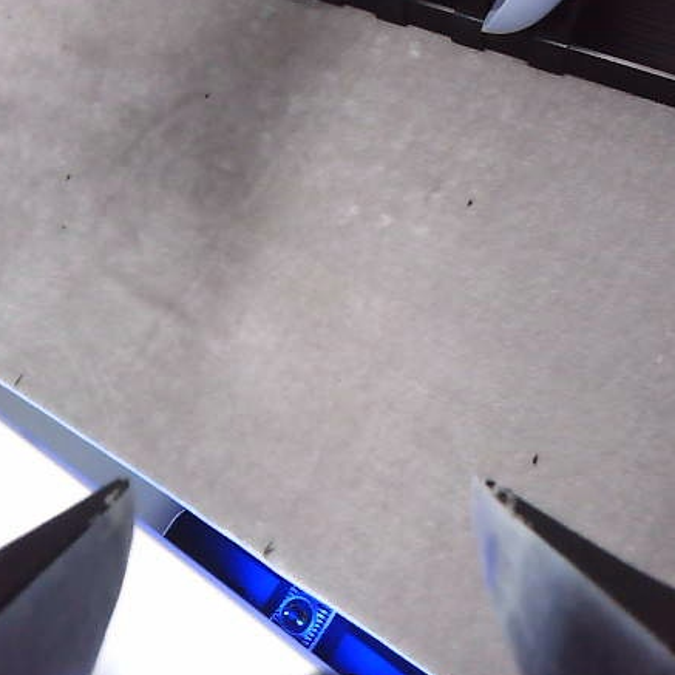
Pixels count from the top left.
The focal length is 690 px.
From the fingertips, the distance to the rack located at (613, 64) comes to 39.8 cm.
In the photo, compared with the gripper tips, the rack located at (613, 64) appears higher.
